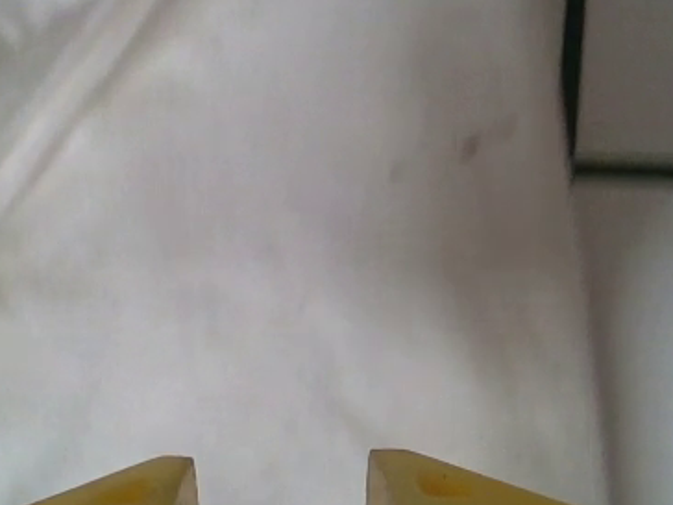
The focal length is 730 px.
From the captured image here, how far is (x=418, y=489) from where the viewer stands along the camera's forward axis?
8.0cm

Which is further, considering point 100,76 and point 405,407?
point 100,76

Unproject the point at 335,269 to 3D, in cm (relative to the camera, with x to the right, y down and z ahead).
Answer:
(-0.1, 0.4, 16.8)

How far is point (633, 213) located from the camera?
14.0 centimetres

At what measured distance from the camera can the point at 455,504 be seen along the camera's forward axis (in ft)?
0.252

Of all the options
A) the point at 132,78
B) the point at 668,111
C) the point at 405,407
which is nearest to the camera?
the point at 668,111

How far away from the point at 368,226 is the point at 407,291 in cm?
1.7

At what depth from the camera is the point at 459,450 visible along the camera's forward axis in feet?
0.513

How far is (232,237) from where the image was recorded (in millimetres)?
180

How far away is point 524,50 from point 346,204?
4.9 centimetres

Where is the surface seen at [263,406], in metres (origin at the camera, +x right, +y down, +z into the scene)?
(-0.018, 0.037, 0.178)

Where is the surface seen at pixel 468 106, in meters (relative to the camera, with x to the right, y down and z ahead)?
(0.027, -0.030, 0.153)

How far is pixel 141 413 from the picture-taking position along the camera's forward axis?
19.4 centimetres

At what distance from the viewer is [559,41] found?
0.145 m

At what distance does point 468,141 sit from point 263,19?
5.9 centimetres

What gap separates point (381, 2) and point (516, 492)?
0.376ft

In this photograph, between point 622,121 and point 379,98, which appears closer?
point 622,121

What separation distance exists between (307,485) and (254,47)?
10.5 centimetres

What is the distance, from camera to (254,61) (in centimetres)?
17.5

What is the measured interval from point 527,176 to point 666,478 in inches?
2.38

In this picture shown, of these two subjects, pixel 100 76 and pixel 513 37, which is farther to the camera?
pixel 100 76

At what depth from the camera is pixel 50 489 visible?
0.210 metres

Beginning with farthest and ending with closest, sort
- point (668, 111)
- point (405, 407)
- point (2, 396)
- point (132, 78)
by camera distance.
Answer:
point (2, 396), point (132, 78), point (405, 407), point (668, 111)
